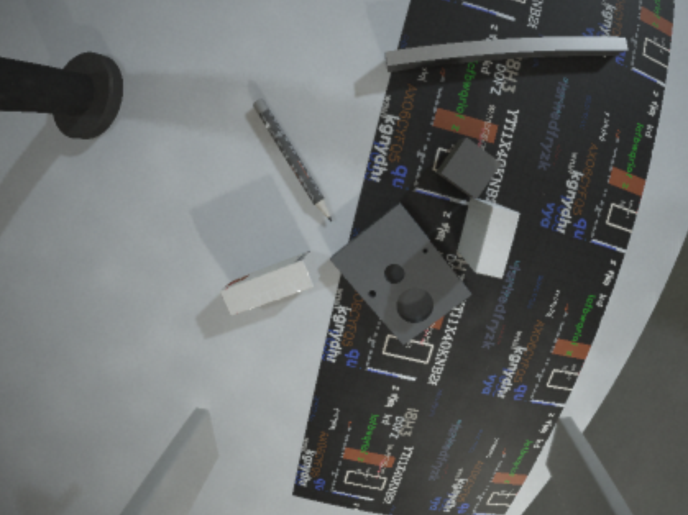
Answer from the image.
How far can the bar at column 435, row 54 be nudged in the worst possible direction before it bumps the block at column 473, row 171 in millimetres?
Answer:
~67 millimeters.
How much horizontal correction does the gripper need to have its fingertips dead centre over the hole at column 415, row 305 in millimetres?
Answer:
~58 millimeters.
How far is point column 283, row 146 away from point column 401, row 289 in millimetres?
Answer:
~158 millimeters.
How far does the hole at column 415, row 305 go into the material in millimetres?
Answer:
~10 millimeters.
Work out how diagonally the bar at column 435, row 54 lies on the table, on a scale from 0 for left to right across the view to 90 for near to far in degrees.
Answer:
~10°.
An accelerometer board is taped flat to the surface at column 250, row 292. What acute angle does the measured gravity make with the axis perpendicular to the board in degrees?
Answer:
~0°.
